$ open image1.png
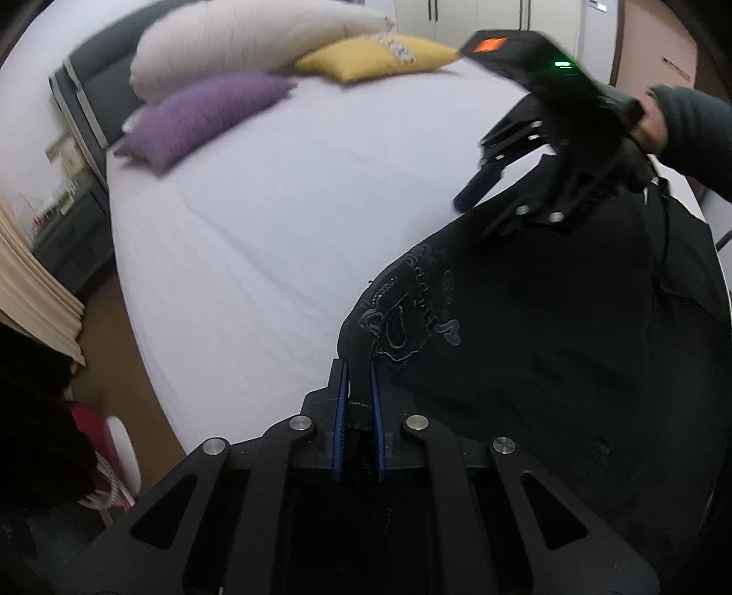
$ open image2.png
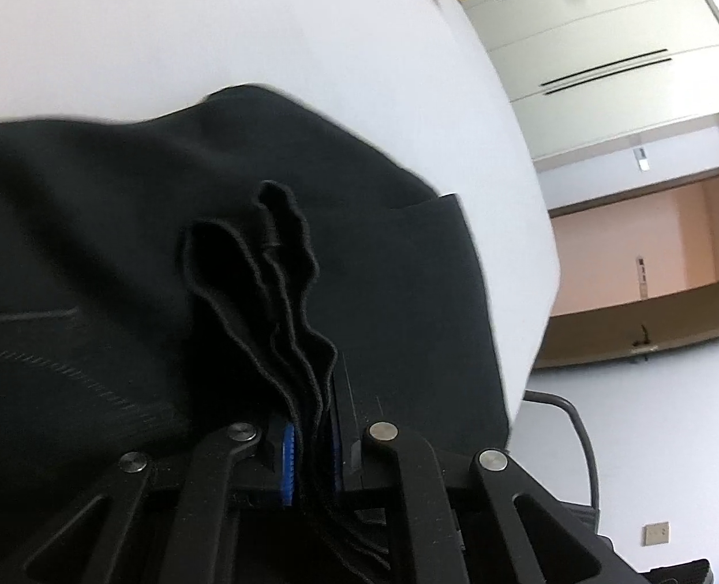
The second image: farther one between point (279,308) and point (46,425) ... Point (279,308)
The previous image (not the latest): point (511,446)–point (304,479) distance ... 5.8 centimeters
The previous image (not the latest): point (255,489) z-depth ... 5.2 centimeters
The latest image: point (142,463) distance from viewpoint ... 6.9 centimeters
